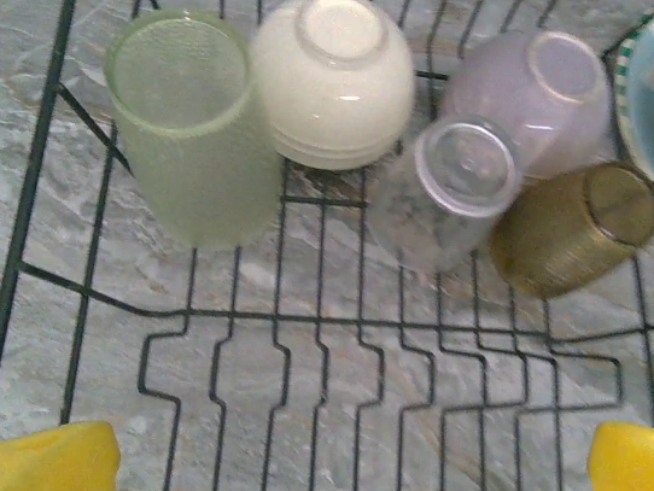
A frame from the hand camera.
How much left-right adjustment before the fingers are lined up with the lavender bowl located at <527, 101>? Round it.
Right 10 centimeters
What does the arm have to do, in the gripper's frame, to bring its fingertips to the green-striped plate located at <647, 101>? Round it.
Right 24 centimeters, then up 3 centimeters, then forward 34 centimeters
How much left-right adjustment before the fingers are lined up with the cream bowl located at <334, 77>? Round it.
Left 1 centimeter
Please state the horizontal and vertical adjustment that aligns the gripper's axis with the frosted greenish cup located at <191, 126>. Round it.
Left 6 centimeters, then up 4 centimeters
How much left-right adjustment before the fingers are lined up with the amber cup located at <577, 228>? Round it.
Right 12 centimeters
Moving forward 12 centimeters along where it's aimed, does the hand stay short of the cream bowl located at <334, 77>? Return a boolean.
True
